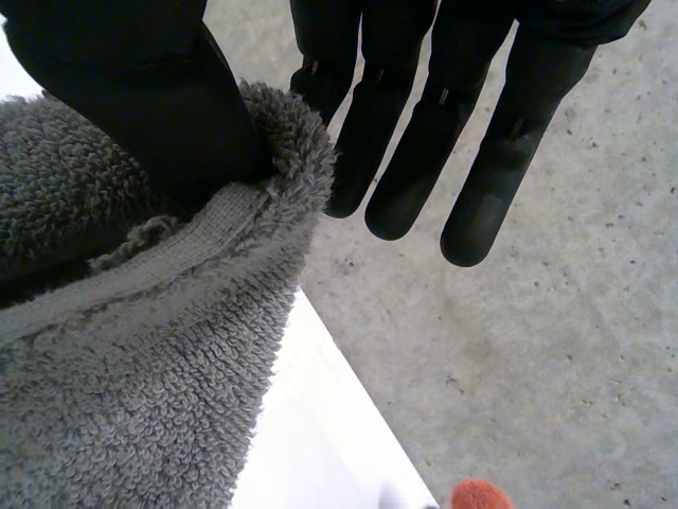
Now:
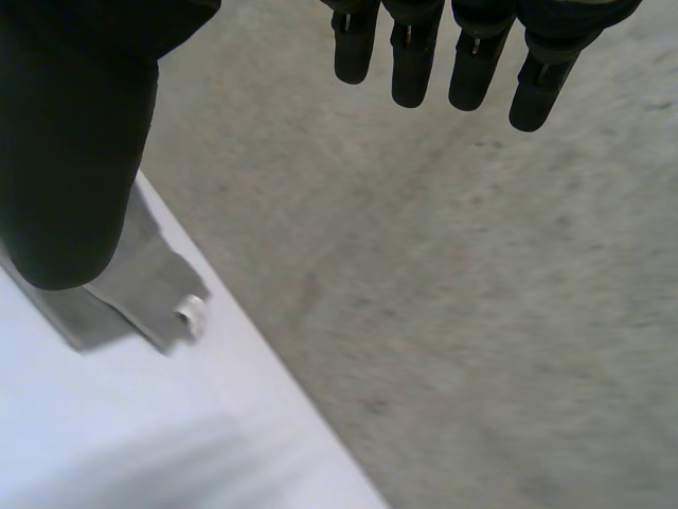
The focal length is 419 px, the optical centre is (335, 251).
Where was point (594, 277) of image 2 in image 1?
[582, 174]
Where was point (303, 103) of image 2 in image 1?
out of view
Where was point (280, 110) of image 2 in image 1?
out of view
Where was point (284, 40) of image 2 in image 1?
out of view
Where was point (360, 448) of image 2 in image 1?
[324, 302]
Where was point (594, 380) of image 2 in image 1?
[553, 267]
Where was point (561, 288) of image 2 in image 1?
[549, 180]
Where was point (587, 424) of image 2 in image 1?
[536, 303]
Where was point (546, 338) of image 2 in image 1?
[521, 225]
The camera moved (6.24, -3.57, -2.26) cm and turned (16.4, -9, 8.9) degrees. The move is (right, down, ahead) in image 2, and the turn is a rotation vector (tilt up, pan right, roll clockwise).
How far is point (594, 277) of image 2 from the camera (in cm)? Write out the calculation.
Match in image 1: (582, 174)
Lens distortion: small
With the camera's turn undone = (582, 174) rotated by (-16.4, 9, -8.9) degrees = (665, 247)
Disparity in x = 665 - 594 = 71 px
Pixels from centre = 665 - 335 = 330 px
Depth = (focal length * move right - pixels from centre * move ahead) / disparity = (419 * 6.24 - 330 * (-2.26)) / 71 = (2614.56 - (-745.8)) / 71 = 3360.36 / 71 = 47.3 cm
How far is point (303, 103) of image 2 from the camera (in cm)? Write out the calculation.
Match in image 1: out of view, so can't triangulate
Estimated depth: about 66.7 cm
